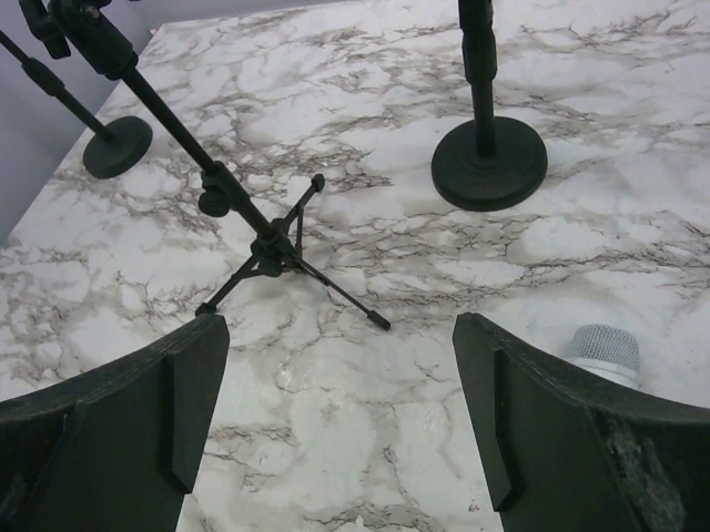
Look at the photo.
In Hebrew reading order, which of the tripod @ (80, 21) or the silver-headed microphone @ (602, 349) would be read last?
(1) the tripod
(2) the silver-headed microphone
(1) the tripod
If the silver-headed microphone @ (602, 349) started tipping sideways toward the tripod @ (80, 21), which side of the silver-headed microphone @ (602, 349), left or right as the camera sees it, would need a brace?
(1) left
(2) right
(1) left
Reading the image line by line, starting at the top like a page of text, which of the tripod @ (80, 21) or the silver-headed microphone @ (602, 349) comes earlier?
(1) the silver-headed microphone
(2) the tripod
(2) the tripod
